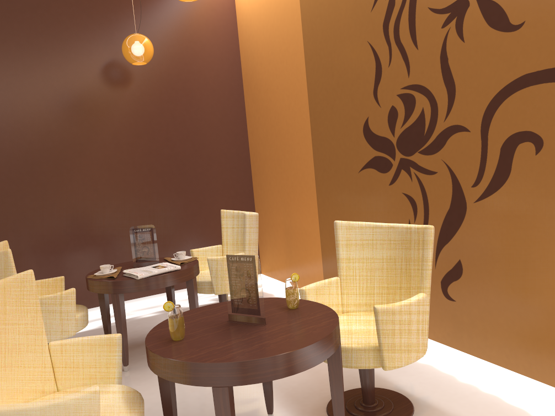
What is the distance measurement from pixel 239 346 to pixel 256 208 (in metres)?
3.99

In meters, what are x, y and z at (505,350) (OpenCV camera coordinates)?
(1.31, 0.82, 2.81)

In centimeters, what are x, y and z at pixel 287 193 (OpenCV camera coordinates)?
(10, -16, 511)

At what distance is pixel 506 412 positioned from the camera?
254 centimetres

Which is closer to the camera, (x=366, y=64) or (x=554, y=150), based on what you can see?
(x=554, y=150)

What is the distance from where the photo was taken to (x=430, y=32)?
3.04 metres

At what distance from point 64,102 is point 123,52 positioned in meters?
0.84

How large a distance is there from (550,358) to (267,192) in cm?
352

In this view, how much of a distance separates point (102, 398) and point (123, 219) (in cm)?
335

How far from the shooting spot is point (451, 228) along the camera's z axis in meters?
3.08

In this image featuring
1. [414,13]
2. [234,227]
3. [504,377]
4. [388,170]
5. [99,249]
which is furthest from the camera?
[99,249]

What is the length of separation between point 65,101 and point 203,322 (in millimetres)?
3556

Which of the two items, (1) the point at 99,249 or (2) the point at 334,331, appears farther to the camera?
(1) the point at 99,249

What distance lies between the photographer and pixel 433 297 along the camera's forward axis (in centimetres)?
329

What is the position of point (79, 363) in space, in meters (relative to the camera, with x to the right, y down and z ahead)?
(-0.91, 0.72, 2.25)

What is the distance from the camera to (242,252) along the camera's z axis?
222 cm

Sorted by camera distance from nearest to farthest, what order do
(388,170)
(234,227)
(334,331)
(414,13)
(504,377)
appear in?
(334,331), (504,377), (414,13), (388,170), (234,227)

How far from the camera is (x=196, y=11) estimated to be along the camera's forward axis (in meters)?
5.55

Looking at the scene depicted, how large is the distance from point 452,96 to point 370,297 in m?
1.31

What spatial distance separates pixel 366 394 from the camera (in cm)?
268

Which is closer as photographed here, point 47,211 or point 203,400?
point 203,400

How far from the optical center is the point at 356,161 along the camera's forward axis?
3.92 meters

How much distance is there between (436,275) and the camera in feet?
10.6
